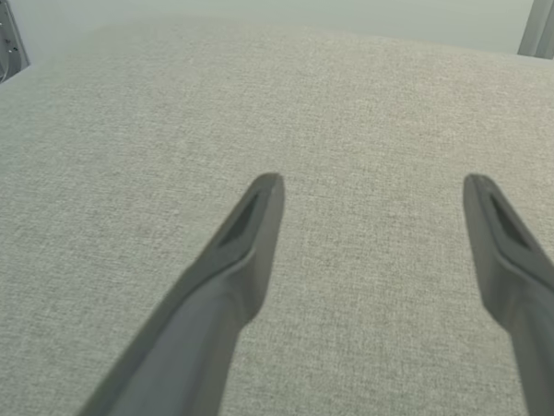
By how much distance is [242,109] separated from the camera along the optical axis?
1.099 feet

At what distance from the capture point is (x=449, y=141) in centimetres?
29.7

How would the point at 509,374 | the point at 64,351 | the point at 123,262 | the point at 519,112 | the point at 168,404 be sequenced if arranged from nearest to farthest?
the point at 168,404 → the point at 509,374 → the point at 64,351 → the point at 123,262 → the point at 519,112

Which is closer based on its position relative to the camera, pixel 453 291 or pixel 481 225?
pixel 481 225

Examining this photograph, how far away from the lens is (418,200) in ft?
0.849

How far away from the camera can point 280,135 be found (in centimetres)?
31.0

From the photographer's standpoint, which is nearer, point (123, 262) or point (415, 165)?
point (123, 262)

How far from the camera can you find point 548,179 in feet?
0.871

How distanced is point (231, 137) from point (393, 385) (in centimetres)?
18.7

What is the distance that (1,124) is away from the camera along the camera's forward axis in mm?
346

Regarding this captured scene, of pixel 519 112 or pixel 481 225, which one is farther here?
pixel 519 112

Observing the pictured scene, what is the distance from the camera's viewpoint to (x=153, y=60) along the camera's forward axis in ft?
1.339

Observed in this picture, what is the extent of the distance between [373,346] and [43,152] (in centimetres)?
23.9

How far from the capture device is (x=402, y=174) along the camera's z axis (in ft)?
0.904

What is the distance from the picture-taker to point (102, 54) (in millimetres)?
427

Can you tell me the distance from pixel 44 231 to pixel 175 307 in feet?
0.697

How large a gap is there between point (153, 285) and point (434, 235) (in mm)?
146

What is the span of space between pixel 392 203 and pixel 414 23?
0.588m

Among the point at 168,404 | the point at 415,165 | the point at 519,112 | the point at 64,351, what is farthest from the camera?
the point at 519,112

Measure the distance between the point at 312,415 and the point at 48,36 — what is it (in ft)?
3.248

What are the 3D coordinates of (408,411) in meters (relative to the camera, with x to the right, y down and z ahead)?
(0.055, 0.085, 0.187)

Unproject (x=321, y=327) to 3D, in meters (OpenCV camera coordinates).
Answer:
(0.021, 0.055, 0.212)

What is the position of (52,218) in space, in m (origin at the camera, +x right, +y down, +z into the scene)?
(-0.120, 0.004, 0.268)
